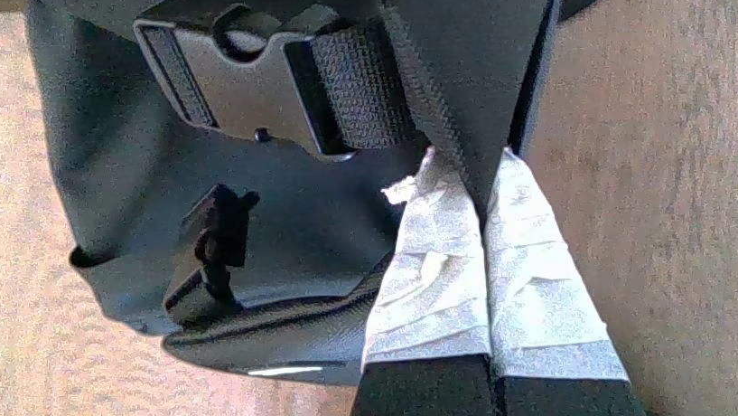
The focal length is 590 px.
> If you measured straight from the spot at column 593, row 186 to the spot at column 4, row 156 with a ruler, what would you get? Give it in m. No need to be exact. Use a full sentence.
Measured in 3D, the distance from the spot at column 593, row 186 to the spot at column 4, row 156 is 0.58 m.
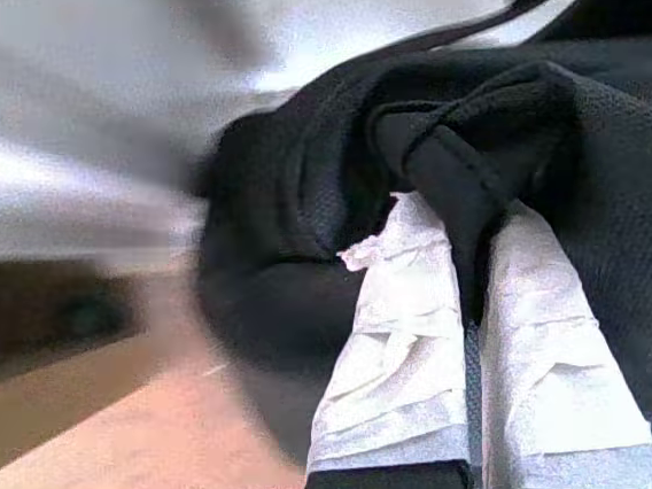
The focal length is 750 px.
> If you measured straight from the spot at column 206, row 478 to the spot at column 16, row 299 with a ruler, what would you get? Give it in m. No need to be exact. Use a full sentence.
Measured in 3D, the distance from the spot at column 206, row 478 to the spot at column 16, row 299 is 0.26 m.
